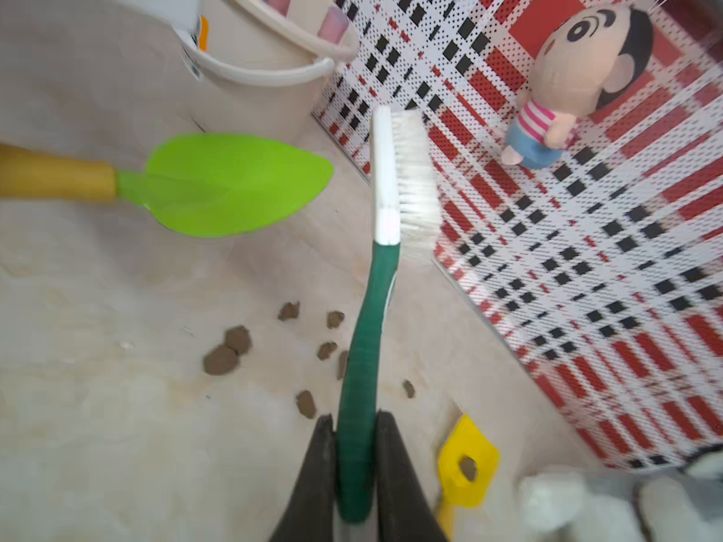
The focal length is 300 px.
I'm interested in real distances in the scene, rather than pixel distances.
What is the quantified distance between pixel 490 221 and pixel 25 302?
2.018ft

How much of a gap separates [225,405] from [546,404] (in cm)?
55.7

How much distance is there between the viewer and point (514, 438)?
18.17 inches

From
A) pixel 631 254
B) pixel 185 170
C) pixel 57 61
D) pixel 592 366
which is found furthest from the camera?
pixel 592 366

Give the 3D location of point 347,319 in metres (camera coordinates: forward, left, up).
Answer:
(0.390, 0.019, -0.057)

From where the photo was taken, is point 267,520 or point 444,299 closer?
point 267,520

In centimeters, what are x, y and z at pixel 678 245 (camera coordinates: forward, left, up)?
(44.5, -45.1, 3.3)

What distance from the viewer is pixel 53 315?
22.4cm

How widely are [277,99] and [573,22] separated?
345mm

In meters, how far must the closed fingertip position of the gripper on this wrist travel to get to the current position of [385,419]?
0.014

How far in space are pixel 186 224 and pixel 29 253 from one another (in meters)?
0.193

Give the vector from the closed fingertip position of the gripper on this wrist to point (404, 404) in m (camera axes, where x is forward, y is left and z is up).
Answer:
(0.278, -0.054, -0.103)

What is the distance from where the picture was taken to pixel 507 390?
0.513 metres

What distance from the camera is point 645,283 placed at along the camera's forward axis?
1.584 ft

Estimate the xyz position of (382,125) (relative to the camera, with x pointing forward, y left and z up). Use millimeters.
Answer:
(151, -10, 68)

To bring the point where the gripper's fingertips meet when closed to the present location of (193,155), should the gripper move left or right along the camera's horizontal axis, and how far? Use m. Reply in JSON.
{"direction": "left", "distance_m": 0.098}

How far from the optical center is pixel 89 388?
8.47 inches

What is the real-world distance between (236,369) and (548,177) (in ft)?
1.715

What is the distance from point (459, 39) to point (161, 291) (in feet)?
1.766

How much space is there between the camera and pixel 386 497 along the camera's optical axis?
6.6cm

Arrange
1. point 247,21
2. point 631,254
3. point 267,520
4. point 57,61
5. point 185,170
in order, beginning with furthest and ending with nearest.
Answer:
point 631,254, point 57,61, point 247,21, point 267,520, point 185,170

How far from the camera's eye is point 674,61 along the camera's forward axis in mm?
377

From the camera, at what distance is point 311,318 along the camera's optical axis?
0.358m

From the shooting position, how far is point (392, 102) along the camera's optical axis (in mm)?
578

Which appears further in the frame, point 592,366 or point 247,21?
point 592,366

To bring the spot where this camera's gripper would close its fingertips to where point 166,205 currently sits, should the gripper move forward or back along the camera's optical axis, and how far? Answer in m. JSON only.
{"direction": "forward", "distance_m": 0.057}
